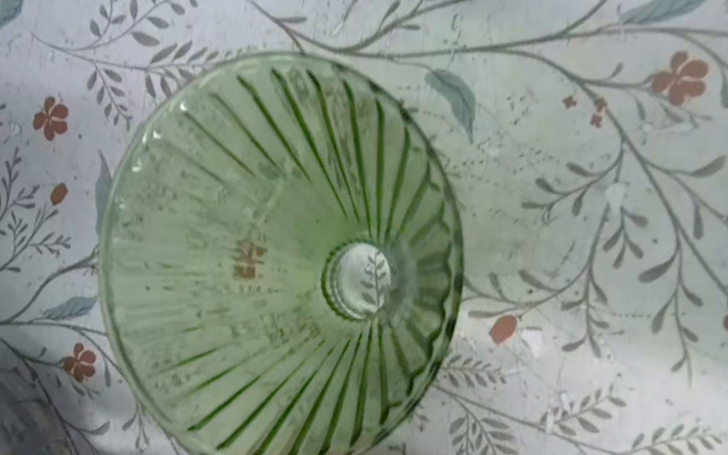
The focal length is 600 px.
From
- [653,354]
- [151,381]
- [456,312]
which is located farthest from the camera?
[653,354]

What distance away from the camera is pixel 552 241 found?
0.203 meters

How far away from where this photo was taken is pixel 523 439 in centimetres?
19.9

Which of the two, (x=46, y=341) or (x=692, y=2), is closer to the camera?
(x=692, y=2)

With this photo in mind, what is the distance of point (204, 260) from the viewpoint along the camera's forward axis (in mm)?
180

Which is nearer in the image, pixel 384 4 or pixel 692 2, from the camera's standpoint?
pixel 692 2

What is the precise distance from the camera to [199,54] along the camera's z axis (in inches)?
9.99

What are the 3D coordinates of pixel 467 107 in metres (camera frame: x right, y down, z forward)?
(0.037, -0.038, 0.218)

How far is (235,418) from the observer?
0.522 ft

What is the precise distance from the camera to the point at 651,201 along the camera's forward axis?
0.195 metres

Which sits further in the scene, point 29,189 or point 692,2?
point 29,189

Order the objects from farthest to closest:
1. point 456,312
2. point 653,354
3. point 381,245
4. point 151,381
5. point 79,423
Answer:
point 79,423 > point 381,245 > point 653,354 > point 151,381 > point 456,312

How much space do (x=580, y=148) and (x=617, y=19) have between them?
0.040 meters

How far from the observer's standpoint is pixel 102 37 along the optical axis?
269 mm

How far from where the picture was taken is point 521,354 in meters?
0.202

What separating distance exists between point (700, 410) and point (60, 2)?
11.32 inches

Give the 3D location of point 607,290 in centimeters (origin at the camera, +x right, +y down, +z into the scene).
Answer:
(8.2, 2.0, 19.6)

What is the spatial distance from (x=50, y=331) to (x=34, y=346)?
0.011 metres

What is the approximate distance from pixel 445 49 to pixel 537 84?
0.034 metres

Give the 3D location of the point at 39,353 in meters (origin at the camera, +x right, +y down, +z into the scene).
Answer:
(-0.139, 0.053, 0.268)

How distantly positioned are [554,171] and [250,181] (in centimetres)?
10.0

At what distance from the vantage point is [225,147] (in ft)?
0.566

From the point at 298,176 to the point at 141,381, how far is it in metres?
0.069
